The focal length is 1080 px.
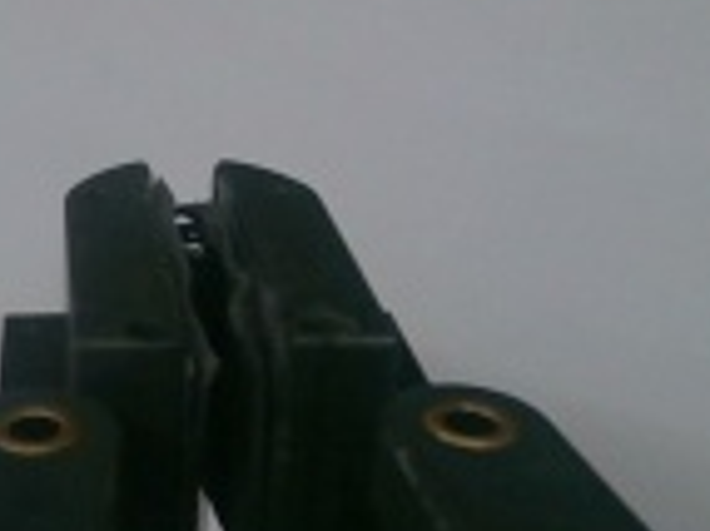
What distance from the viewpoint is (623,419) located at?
15.5 centimetres

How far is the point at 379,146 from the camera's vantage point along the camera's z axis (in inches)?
7.72

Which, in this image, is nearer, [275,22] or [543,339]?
[543,339]

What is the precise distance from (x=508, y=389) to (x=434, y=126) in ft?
0.186

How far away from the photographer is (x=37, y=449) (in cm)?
6.7

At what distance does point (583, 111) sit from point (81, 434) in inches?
5.63

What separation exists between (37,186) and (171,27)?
0.052m

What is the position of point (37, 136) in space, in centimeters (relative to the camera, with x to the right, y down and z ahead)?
(-6.4, -2.6, 21.1)

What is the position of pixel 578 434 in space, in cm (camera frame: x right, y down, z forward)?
(2.8, 2.2, 15.4)

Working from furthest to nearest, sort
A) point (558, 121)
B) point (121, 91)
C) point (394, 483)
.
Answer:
point (121, 91) > point (558, 121) > point (394, 483)

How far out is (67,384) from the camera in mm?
76

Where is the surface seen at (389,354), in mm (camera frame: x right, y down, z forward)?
(2, 6, 79)

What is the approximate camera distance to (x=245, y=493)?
0.273ft

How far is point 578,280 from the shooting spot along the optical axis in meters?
0.172

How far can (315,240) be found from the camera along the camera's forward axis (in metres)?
0.091

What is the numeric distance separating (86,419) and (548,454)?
2.9 centimetres

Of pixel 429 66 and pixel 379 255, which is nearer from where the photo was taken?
pixel 379 255

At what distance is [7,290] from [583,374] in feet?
0.306

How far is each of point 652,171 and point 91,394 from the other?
129 mm

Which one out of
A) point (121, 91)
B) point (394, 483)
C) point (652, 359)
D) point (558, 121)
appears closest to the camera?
point (394, 483)

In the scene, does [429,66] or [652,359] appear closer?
[652,359]

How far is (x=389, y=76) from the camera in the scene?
209 millimetres

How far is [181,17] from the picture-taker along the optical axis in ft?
0.760
